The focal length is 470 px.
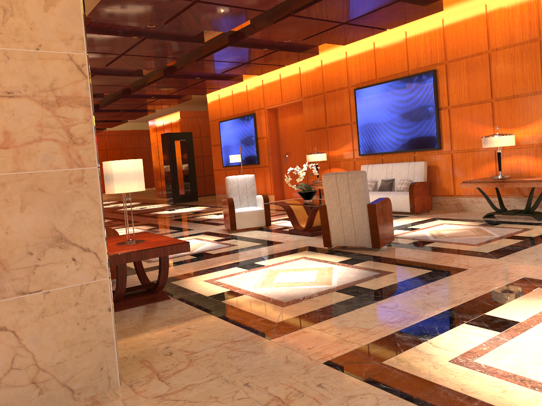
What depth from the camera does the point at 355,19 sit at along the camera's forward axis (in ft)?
24.2

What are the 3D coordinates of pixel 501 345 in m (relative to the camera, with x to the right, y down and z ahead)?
(1.31, 0.91, 2.66)

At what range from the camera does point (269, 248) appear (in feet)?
20.7

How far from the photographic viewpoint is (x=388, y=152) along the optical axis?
949 cm

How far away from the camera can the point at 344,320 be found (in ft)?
10.7

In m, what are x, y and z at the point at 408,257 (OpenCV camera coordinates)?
(1.48, 0.79, 5.05)

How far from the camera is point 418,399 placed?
216 cm

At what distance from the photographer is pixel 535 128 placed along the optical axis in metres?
7.22

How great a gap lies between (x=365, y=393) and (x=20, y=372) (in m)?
1.66

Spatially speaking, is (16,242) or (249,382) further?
(249,382)

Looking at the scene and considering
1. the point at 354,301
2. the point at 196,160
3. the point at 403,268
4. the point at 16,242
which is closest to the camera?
the point at 16,242

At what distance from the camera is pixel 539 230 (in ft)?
19.5

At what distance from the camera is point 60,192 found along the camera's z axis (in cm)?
238

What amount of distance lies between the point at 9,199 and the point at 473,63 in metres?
7.65

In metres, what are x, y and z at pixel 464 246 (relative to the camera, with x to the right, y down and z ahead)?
(2.22, 0.72, 5.38)

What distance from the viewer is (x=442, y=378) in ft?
7.64

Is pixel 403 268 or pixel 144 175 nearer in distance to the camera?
pixel 403 268

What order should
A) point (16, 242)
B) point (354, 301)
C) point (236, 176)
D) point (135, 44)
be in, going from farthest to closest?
point (236, 176), point (135, 44), point (354, 301), point (16, 242)

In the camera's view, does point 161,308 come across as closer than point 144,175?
Yes

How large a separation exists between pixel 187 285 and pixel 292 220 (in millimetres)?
3006

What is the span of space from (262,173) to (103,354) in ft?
35.6

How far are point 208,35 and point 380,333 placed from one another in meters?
9.13

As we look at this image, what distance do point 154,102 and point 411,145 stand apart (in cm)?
833
